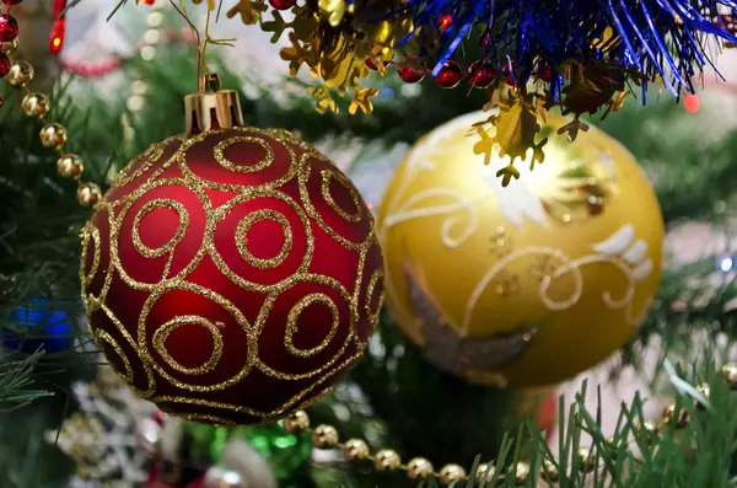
* **camera depth of the gold christmas ornament @ (520, 256):** 48 cm
* **estimated width of the gold christmas ornament @ (520, 256):** 9 cm
* **line length the ornament metal cap @ (211, 107) to the red christmas ornament @ (232, 271):** 5 cm
